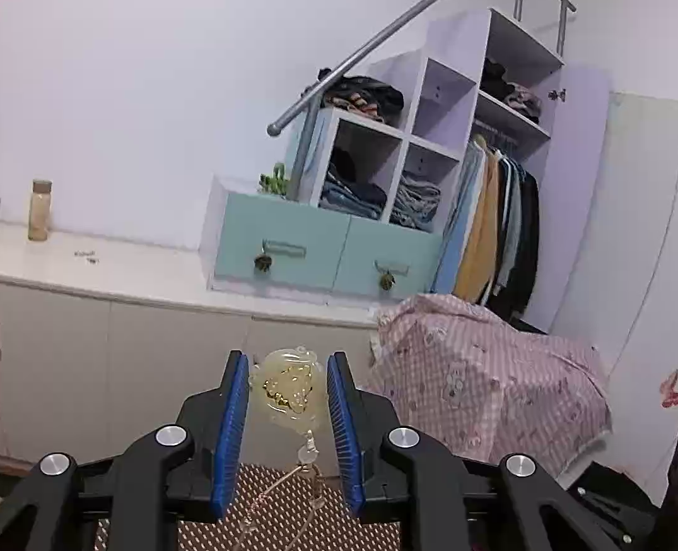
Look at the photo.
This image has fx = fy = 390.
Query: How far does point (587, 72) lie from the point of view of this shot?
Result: Around 1237 mm.
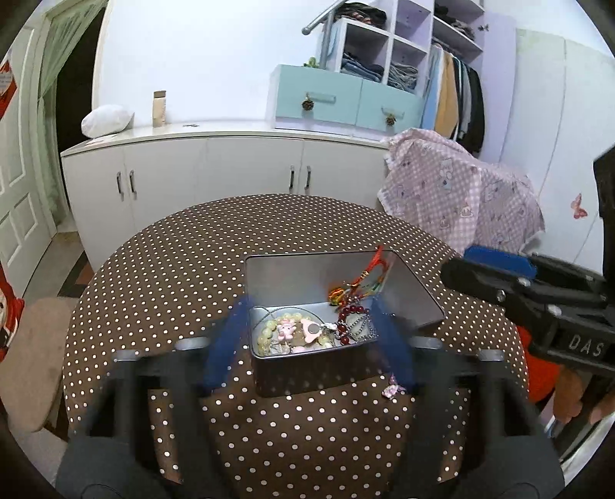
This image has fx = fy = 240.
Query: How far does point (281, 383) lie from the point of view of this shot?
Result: Around 135 mm.
